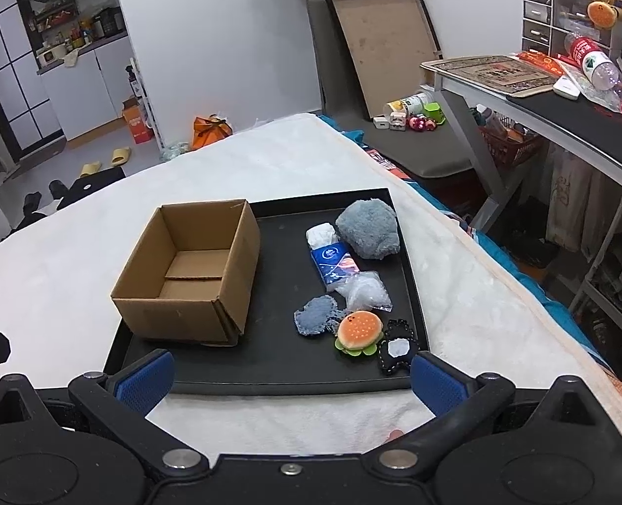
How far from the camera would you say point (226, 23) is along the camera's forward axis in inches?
56.77

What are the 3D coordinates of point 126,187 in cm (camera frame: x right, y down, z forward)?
(-44.4, -16.1, 80.3)

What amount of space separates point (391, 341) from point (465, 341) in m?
0.09

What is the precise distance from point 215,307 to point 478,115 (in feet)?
1.92

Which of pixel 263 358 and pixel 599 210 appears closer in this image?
pixel 263 358

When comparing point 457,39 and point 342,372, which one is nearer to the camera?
point 342,372

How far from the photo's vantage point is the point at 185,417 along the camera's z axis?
0.38m

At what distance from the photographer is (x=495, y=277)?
1.509 feet

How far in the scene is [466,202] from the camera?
824mm

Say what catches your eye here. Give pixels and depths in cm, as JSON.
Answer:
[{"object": "black tray", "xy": [281, 373], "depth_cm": 41.2}, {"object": "open empty cardboard box", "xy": [187, 274], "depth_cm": 53.0}, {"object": "black charm", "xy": [397, 352], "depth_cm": 39.6}, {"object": "blue tissue pack", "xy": [334, 260], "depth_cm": 50.3}, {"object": "white wad", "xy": [322, 234], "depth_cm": 53.6}, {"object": "burger plush", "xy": [359, 331], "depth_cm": 40.9}]

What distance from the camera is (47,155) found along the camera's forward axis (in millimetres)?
2395

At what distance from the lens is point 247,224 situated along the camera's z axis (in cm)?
49.1

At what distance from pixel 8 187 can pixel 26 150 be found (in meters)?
0.56

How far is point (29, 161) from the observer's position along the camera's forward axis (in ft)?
7.93

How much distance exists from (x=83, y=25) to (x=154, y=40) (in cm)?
153.0

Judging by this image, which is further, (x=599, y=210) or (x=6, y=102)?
(x=6, y=102)

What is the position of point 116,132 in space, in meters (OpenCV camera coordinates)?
(-1.440, -0.913, 2.378)

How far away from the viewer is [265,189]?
702 millimetres
